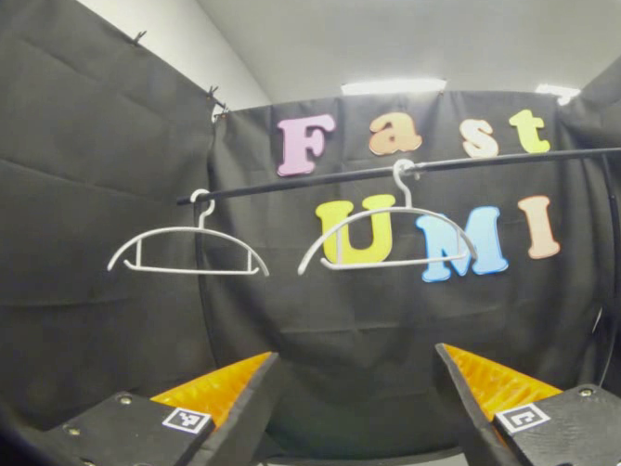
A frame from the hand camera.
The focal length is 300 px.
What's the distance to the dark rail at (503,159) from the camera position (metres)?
0.443 metres.
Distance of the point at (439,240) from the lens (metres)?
It's 1.102 metres away.
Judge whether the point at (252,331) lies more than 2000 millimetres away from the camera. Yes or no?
no
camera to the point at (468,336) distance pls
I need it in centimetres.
It's 99.2 centimetres away.
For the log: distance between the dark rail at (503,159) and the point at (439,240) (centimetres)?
The distance is about 70.5 centimetres.
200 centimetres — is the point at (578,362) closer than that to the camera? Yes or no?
yes
